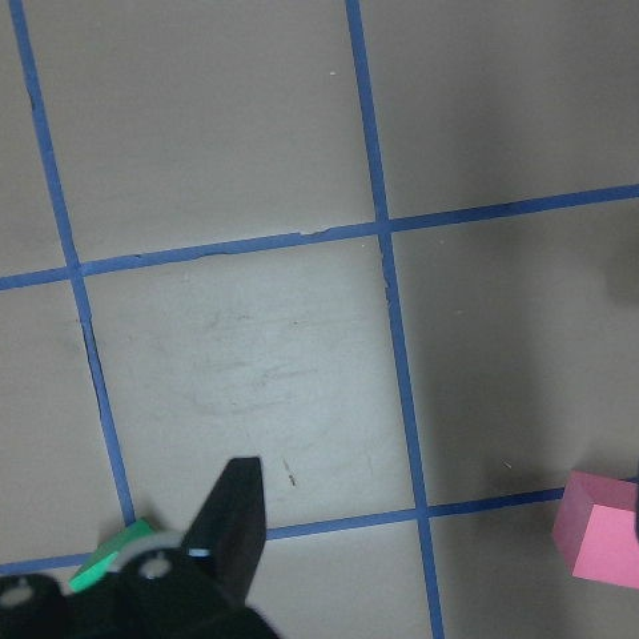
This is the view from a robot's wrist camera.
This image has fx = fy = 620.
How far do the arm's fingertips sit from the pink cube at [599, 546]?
Roughly 35.6 centimeters.
